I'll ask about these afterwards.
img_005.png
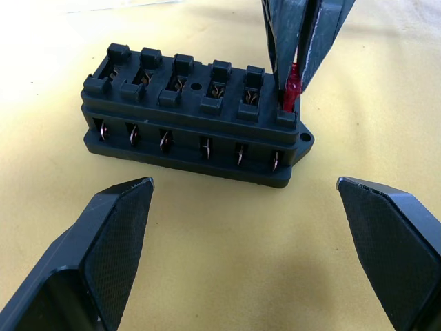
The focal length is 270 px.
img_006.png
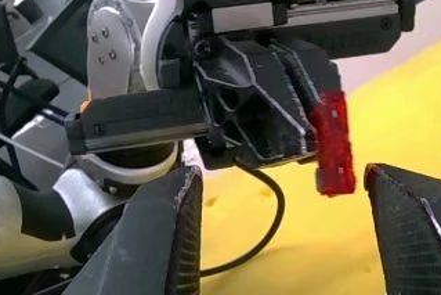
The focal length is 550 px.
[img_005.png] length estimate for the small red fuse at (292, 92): 1.8 centimetres
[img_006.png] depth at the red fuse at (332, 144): 10.7 centimetres
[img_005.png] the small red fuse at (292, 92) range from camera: 10.5 centimetres
